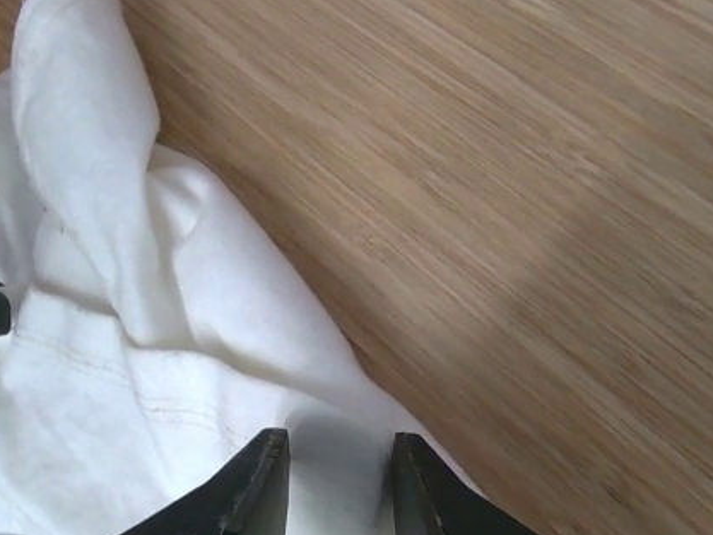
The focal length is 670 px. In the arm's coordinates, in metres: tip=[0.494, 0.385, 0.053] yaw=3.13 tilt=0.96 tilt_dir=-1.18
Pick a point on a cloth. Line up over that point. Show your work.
Cloth: at (166, 339)
Going straight down, the gripper lands at: (344, 442)
Error right in the image ≈ -0.051 m
Error up in the image ≈ 0.024 m
Image right, in the arm's axes = (cos(yaw), sin(yaw)) = (cos(3.13), sin(3.13)) = (-1.000, 0.012)
Image up, in the arm's axes = (-sin(yaw), cos(yaw)) = (-0.012, -1.000)
Move = error right × image right + error up × image up = -0.051 × (-1.000, 0.012) + 0.024 × (-0.012, -1.000) = (0.051, -0.025) m
Goal = tip + move = (0.494, 0.385) + (0.051, -0.025) = (0.545, 0.360) m
Length of the move = √(0.051² + (-0.025)²) = 0.057 m
Lined up already (within 0.02 m)? 0.057 ≥ 0.02, so no
